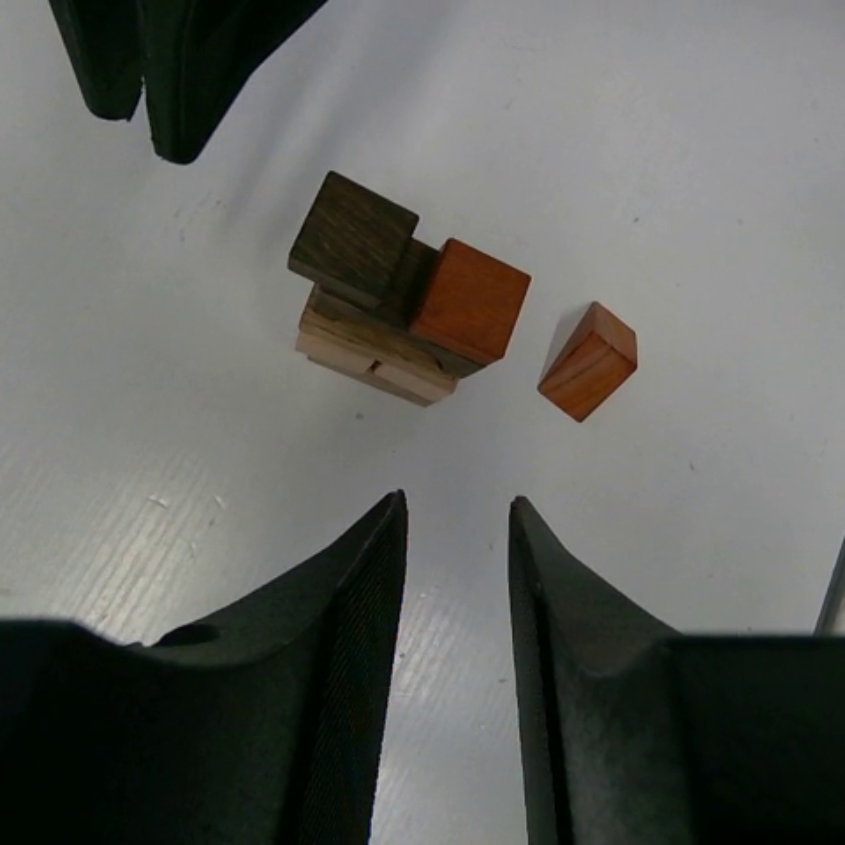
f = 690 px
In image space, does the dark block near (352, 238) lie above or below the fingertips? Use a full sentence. In the picture, the dark block near (352, 238) is above the fingertips.
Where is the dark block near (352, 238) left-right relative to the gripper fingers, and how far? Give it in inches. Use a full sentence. The side-to-side move that centers the gripper on the dark block near (352, 238) is 1.3 inches left.
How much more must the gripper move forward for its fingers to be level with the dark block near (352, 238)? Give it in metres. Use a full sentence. For the fingertips to be even with the dark block near (352, 238), the arm must advance 0.090 metres.
